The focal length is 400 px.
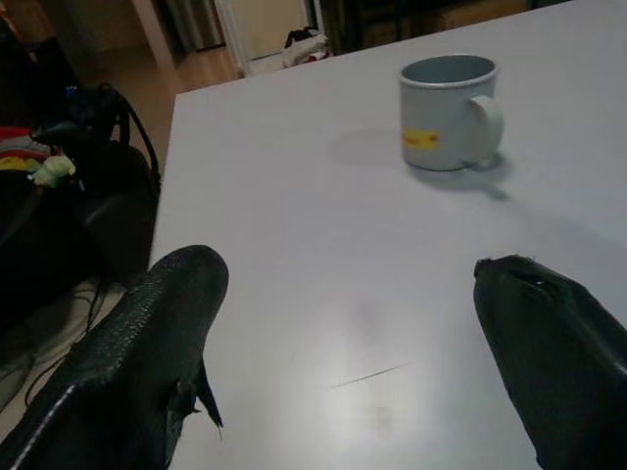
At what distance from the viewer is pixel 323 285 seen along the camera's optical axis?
27.7 centimetres

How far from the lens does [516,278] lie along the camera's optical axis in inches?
3.33

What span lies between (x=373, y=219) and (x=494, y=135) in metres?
0.112

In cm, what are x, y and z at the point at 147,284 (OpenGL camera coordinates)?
(-3.3, -0.9, -7.7)

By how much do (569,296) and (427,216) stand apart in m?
0.248

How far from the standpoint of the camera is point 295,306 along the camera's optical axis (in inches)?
10.45

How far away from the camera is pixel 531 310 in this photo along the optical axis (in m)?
0.078

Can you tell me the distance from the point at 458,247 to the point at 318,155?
0.623 ft

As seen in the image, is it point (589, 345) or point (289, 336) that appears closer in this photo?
point (589, 345)

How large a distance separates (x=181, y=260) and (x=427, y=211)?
0.860ft

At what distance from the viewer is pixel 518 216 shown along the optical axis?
301 mm

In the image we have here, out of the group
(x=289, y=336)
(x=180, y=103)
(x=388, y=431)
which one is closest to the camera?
(x=388, y=431)

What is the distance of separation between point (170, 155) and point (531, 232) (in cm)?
39.2

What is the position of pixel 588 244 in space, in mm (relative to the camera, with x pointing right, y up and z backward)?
(182, -4, -270)

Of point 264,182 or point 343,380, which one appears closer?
point 343,380

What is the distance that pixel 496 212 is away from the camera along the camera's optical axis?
1.011ft

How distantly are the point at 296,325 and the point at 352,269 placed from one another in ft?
0.192

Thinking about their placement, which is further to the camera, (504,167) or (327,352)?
(504,167)

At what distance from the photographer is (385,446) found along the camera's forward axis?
19.0 centimetres

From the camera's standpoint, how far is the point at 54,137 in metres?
1.044

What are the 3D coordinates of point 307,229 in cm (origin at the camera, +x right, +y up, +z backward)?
(-0.8, 0.6, -32.7)

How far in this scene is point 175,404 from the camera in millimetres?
71

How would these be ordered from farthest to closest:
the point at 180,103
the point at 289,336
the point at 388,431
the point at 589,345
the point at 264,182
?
the point at 180,103
the point at 264,182
the point at 289,336
the point at 388,431
the point at 589,345
